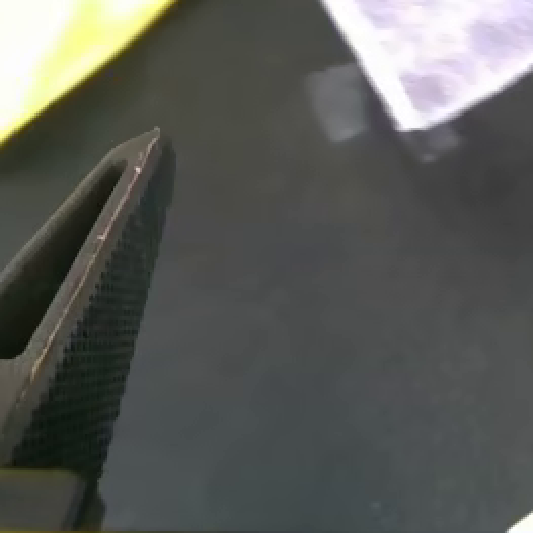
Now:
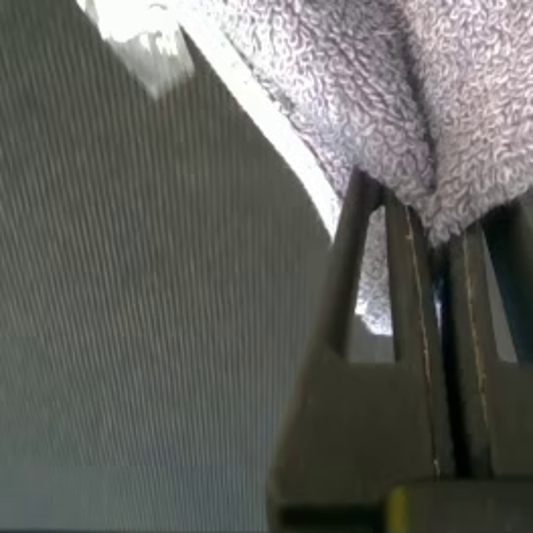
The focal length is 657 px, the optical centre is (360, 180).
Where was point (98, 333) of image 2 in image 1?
[231, 333]
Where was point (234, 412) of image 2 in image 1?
[316, 411]
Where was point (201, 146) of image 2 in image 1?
[342, 187]
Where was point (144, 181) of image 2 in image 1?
[300, 209]
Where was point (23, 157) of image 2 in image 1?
[224, 188]
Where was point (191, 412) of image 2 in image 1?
[283, 411]
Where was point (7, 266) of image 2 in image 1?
[182, 273]
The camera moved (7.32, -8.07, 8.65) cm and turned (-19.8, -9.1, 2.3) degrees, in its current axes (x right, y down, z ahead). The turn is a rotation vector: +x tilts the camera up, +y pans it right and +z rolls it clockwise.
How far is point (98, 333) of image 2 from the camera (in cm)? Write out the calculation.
Match in image 1: (231, 333)
Lens distortion: small
Corrected for the turn = (231, 333) rotated by (19.8, 9.1, -2.3) degrees = (341, 105)
Disparity in x = 341 − 98 = 243 px
Pixels from centre = 341 − 360 = -19 px
Depth = (focal length × move right − pixels from centre × move ahead) ÷ disparity = (657 × 7.32 − (-19) × 8.65) ÷ 243 = (4809.24 − (-164.35)) ÷ 243 = 4973.59 ÷ 243 = 20.5 cm
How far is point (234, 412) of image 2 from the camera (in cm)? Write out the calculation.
Match in image 1: (316, 411)
Lens distortion: small
Corrected for the turn = (316, 411) rotated by (19.8, 9.1, -2.3) degrees = (425, 174)
Disparity in y = 174 − 412 = -238 px
Pixels from centre = 174 − 180 = -6 px
Depth = (focal length × move down − pixels from centre × move ahead) ÷ disparity = (657 × (-8.07) − (-6) × 8.65) ÷ (-238) = (-5301.99 − (-51.9)) ÷ (-238) = -5250.09 ÷ (-238) = 22.1 cm
